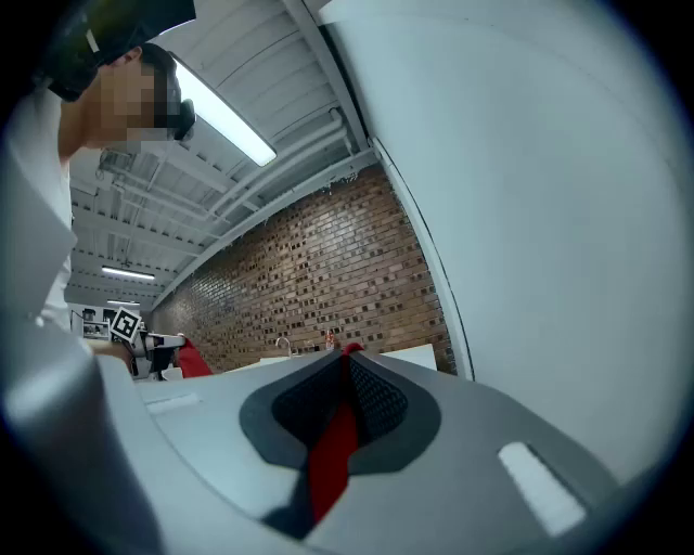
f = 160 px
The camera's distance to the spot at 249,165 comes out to 5.0 ft.
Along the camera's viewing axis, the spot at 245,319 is 5.9 ft out.
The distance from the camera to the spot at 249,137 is 3.0 ft.
